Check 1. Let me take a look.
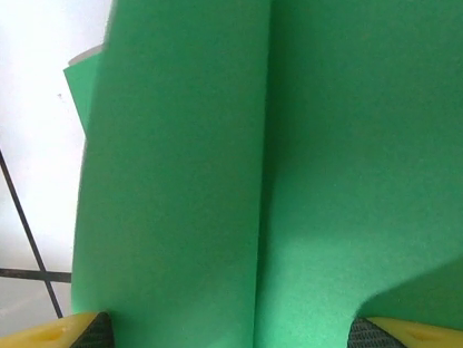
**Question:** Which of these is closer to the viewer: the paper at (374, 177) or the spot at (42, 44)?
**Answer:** paper at (374, 177)

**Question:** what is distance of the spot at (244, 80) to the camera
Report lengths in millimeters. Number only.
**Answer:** 79

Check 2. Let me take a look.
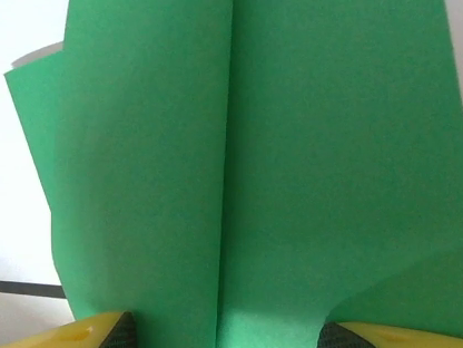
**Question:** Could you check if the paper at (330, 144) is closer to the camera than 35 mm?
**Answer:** Nope.

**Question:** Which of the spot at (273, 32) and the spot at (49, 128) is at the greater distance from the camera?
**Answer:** spot at (49, 128)

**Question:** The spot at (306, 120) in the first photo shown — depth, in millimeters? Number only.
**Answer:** 80

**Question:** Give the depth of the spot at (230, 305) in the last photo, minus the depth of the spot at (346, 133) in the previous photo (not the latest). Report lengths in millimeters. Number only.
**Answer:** 23

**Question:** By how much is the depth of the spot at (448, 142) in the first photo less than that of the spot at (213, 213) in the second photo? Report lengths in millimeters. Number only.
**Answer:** 21

